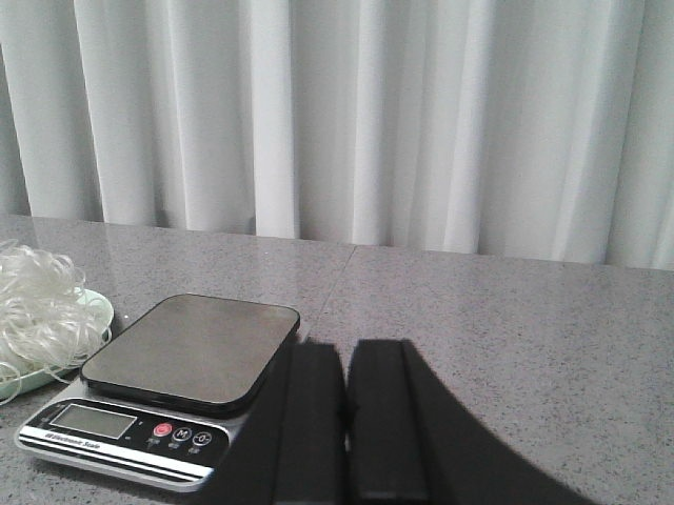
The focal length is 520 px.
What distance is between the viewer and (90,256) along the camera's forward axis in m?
0.693

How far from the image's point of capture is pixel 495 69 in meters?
0.652

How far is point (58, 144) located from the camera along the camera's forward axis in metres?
0.819

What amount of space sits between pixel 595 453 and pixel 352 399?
0.345 m

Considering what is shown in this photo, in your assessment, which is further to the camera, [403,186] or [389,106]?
[403,186]

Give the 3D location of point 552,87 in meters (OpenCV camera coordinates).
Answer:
(0.273, -0.191, 0.653)

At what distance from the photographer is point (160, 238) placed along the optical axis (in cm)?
75.9

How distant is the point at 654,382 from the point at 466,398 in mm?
165

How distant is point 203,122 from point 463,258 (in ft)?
1.357

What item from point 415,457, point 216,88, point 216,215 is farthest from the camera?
point 216,215

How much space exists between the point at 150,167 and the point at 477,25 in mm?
516

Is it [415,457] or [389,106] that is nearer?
[415,457]

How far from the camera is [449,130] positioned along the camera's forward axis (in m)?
0.692

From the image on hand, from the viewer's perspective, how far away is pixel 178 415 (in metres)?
0.361

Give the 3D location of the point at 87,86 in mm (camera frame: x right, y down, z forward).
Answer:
(-351, -219, 746)

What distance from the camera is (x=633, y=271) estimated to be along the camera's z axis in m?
0.656

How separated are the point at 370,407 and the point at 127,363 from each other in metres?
0.355

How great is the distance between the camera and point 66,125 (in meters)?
0.816

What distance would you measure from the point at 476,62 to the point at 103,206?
0.591 meters

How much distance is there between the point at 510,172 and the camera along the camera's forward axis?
70.1 cm

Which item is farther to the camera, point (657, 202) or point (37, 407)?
point (657, 202)

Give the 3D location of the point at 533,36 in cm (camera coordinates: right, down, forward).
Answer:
(24.5, -25.1, 64.2)

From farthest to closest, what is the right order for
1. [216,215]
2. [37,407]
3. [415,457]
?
[216,215] → [37,407] → [415,457]
